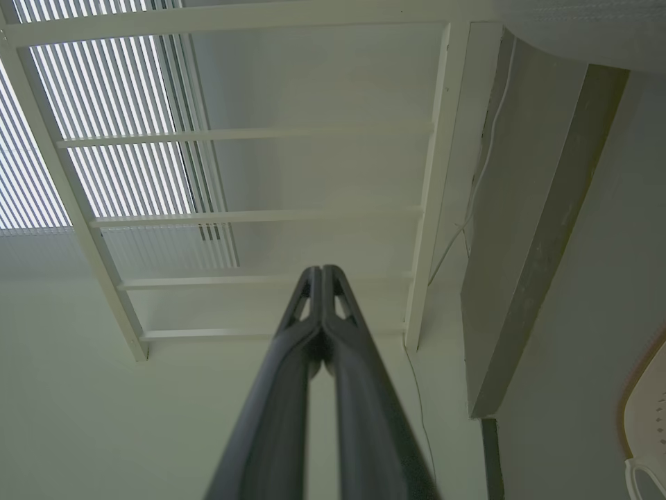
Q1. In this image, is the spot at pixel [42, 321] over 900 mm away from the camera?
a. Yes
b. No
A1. a

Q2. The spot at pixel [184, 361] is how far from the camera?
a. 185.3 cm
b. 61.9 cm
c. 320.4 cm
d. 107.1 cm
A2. d

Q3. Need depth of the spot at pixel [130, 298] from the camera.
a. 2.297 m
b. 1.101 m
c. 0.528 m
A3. b

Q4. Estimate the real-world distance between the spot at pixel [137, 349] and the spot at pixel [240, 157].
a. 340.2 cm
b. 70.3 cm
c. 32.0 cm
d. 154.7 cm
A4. b

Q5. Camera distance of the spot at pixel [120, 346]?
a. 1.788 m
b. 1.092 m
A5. b

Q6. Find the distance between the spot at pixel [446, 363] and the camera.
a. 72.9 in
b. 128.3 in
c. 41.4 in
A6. c

